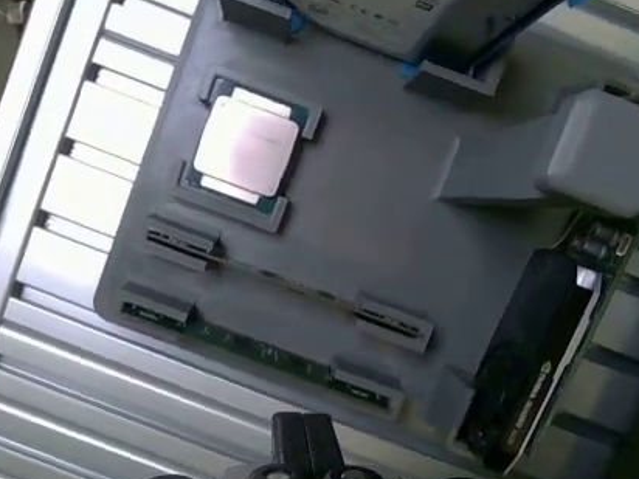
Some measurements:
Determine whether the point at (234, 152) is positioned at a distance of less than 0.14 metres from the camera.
No
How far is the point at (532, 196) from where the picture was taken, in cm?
20.0 centimetres
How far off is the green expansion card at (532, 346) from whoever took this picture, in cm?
25.1 centimetres
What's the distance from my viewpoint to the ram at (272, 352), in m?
0.301 metres
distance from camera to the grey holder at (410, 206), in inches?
12.2 inches
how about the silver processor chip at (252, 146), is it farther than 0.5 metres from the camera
No
